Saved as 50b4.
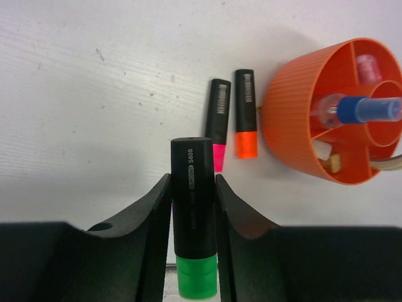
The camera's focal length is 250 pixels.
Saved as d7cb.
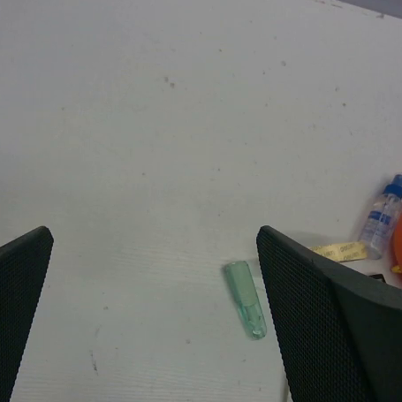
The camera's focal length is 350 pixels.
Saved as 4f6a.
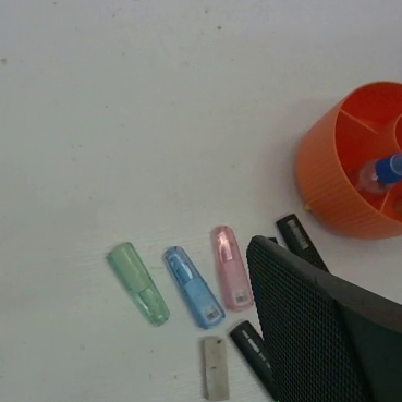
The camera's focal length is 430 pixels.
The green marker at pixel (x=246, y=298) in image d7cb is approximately 2.7 cm in width.
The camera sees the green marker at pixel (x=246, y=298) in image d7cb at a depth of 37.5 cm.
